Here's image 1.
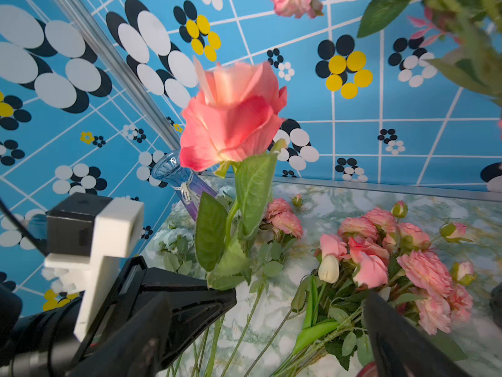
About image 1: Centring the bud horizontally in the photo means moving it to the left.
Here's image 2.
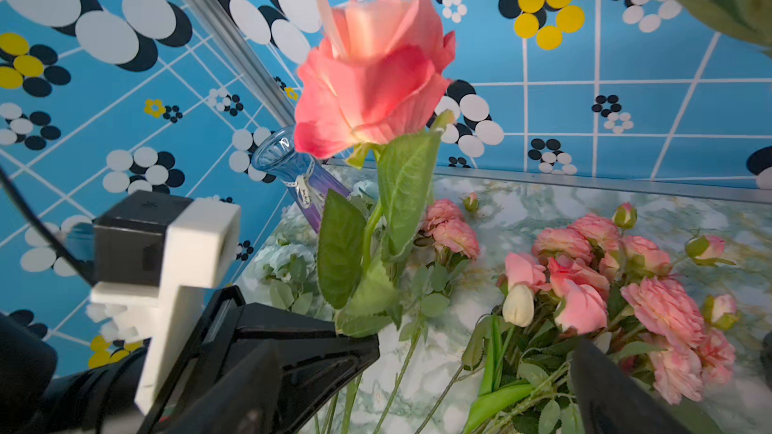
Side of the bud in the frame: right.
